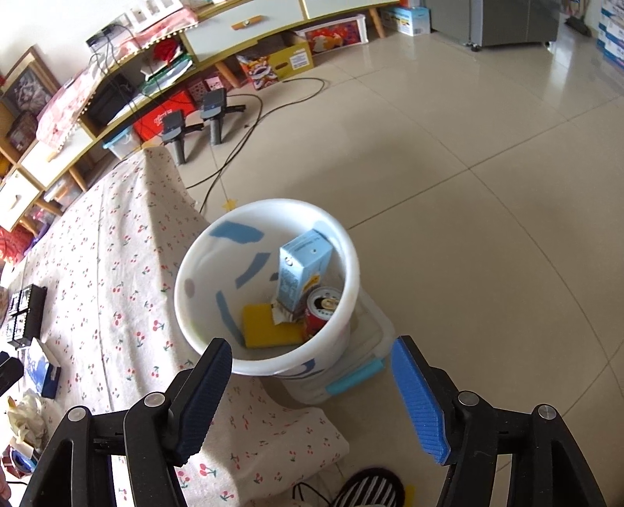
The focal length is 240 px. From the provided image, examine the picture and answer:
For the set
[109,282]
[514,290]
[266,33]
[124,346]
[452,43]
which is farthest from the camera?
[452,43]

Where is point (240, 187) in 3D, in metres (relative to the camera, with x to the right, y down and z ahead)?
(-0.207, -0.216, 0.786)

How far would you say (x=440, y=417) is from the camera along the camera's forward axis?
0.212 ft

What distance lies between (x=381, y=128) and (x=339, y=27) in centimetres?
73.5

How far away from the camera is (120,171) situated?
42.5 centimetres

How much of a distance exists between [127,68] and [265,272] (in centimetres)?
123.8

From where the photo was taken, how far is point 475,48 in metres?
0.926

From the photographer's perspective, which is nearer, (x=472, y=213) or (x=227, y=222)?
(x=227, y=222)

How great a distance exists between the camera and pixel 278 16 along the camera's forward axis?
0.847 meters

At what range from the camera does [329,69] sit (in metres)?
1.011

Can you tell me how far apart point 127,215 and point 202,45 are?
0.925 metres

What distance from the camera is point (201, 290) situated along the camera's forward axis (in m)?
0.314

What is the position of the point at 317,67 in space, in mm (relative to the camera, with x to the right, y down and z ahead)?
(21, -846, 1040)

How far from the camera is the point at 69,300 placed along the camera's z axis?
0.318 m

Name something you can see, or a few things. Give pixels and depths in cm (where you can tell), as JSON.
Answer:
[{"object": "yellow sponge", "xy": [265, 325], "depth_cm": 40.3}, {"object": "light blue milk carton", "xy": [302, 269], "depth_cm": 29.8}, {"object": "white bin", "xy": [183, 296], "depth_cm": 28.1}, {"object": "clear plastic box", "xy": [367, 351]}, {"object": "red can", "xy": [318, 316], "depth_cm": 32.6}]

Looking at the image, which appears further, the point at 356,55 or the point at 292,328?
the point at 356,55

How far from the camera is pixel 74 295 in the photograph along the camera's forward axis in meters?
0.319

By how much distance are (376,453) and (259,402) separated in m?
0.250
